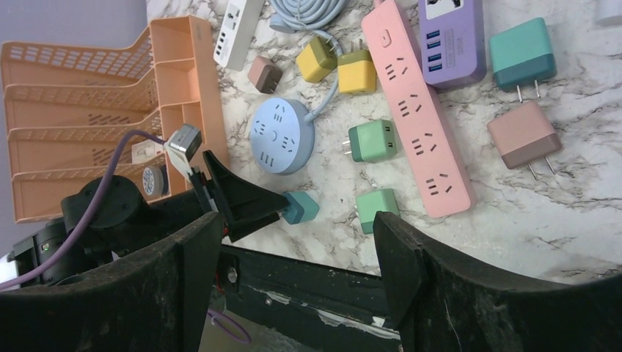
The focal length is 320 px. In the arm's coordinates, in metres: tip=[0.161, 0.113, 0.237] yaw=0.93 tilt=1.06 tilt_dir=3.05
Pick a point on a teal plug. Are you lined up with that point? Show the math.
Teal plug: at (521, 50)
Going straight down, the gripper lands at: (451, 190)
Offset right in the image ~ 0.055 m
Offset up in the image ~ 0.115 m
Image right, in the arm's axes = (cos(yaw), sin(yaw)) = (cos(0.93), sin(0.93)) = (0.598, 0.802)
Image up, in the arm's axes = (-sin(yaw), cos(yaw)) = (-0.802, 0.598)
Move = offset right * image right + offset up * image up = 0.055 * (0.598, 0.802) + 0.115 * (-0.802, 0.598) = (-0.059, 0.113) m
New position = tip + move = (0.161, 0.113) + (-0.059, 0.113) = (0.102, 0.226) m
Distance to move = sqrt((-0.059)**2 + 0.113**2) = 0.127 m
Lined up (within 0.02 m)? 0.127 >= 0.02, so no
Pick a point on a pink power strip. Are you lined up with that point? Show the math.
Pink power strip: at (424, 131)
Going straight down, the gripper lands at: (451, 190)
Offset right in the image ~ -0.025 m
Offset up in the image ~ 0.056 m
Image right, in the arm's axes = (cos(yaw), sin(yaw)) = (cos(0.93), sin(0.93)) = (0.598, 0.802)
Image up, in the arm's axes = (-sin(yaw), cos(yaw)) = (-0.802, 0.598)
Move = offset right * image right + offset up * image up = -0.025 * (0.598, 0.802) + 0.056 * (-0.802, 0.598) = (-0.060, 0.013) m
New position = tip + move = (0.161, 0.113) + (-0.060, 0.013) = (0.101, 0.126) m
Distance to move = sqrt((-0.060)**2 + 0.013**2) = 0.061 m
Lined up (within 0.02 m)? 0.061 >= 0.02, so no
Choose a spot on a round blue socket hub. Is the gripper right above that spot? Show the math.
Round blue socket hub: at (282, 133)
Going straight down, the gripper lands at: (451, 190)
Offset right in the image ~ -0.229 m
Offset up in the image ~ 0.069 m
Image right, in the arm's axes = (cos(yaw), sin(yaw)) = (cos(0.93), sin(0.93)) = (0.598, 0.802)
Image up, in the arm's axes = (-sin(yaw), cos(yaw)) = (-0.802, 0.598)
Move = offset right * image right + offset up * image up = -0.229 * (0.598, 0.802) + 0.069 * (-0.802, 0.598) = (-0.192, -0.142) m
New position = tip + move = (0.161, 0.113) + (-0.192, -0.142) = (-0.031, -0.029) m
Distance to move = sqrt((-0.192)**2 + (-0.142)**2) = 0.239 m
Lined up (within 0.02 m)? 0.239 >= 0.02, so no
